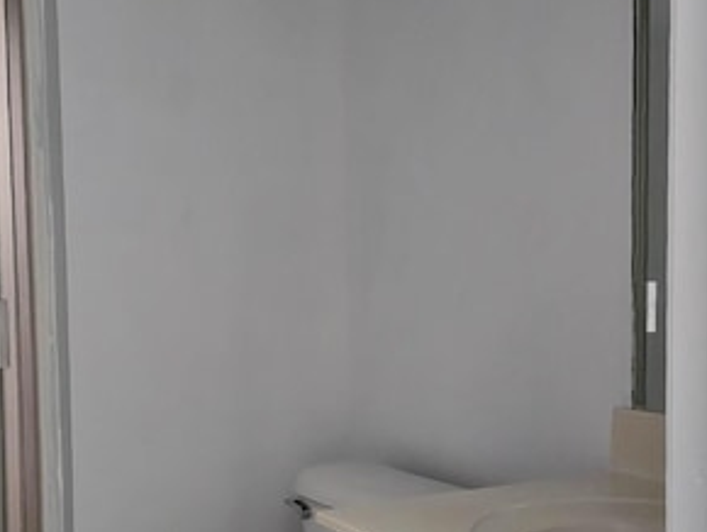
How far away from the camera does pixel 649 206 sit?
186 centimetres

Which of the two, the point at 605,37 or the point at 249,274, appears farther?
the point at 249,274

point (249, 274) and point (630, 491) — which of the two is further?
point (249, 274)

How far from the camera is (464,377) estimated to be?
2.29 meters

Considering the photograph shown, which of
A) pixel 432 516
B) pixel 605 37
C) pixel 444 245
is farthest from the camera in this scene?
pixel 444 245

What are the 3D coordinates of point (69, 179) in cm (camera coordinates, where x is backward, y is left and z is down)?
(-235, 57, -17)

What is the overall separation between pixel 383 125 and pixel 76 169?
2.12 feet

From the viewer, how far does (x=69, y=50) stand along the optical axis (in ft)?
7.69

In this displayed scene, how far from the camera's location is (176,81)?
2465 mm

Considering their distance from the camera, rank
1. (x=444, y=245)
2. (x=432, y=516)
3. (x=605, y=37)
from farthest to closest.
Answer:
(x=444, y=245), (x=605, y=37), (x=432, y=516)

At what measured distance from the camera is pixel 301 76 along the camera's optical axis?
2610 mm

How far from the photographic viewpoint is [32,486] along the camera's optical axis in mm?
2440

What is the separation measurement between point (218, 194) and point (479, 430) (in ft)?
2.48

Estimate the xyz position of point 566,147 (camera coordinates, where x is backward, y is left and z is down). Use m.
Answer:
(-2.03, -0.36, -0.20)

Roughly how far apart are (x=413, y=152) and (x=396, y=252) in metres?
0.22

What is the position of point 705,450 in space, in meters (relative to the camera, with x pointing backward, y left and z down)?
(-0.85, -0.25, 0.13)

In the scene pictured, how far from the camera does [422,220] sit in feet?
7.89

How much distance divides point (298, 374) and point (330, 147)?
510 mm

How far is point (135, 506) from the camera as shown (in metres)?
2.44

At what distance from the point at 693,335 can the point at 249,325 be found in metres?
1.77

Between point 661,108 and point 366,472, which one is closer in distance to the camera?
point 661,108

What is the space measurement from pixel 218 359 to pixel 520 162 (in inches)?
31.8

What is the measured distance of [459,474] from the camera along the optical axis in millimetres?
2299
